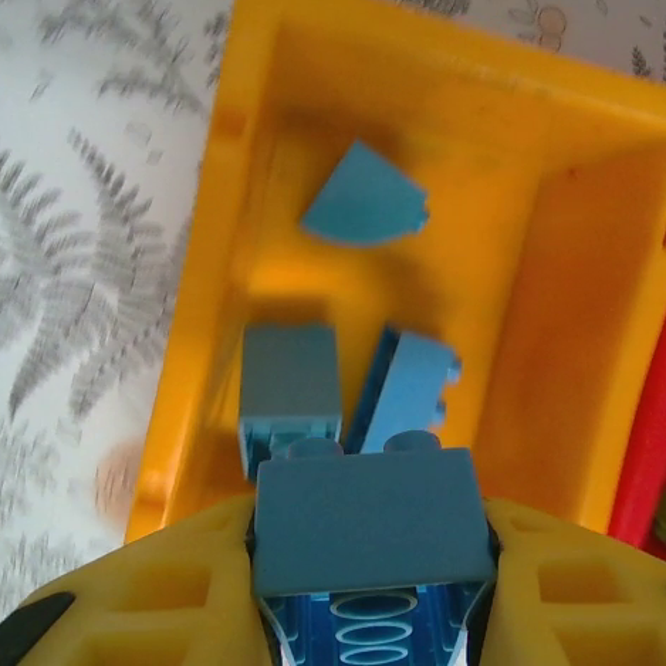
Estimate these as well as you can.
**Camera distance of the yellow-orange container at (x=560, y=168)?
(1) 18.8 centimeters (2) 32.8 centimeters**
1

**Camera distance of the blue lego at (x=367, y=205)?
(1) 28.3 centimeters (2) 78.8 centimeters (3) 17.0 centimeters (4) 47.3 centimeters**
3

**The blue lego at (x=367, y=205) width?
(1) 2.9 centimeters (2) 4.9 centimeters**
1

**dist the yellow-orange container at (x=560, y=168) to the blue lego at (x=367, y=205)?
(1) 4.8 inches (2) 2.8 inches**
2

